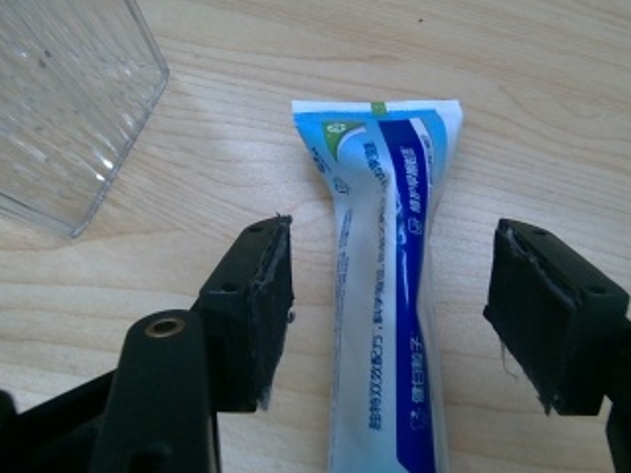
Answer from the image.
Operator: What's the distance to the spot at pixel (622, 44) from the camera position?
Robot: 0.17 metres
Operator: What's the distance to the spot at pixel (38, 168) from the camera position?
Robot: 0.13 metres
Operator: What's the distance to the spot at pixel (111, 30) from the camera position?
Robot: 0.14 metres
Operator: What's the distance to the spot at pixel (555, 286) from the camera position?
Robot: 0.07 metres
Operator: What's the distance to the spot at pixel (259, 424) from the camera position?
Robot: 0.14 metres
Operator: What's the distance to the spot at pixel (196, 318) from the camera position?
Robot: 0.07 metres
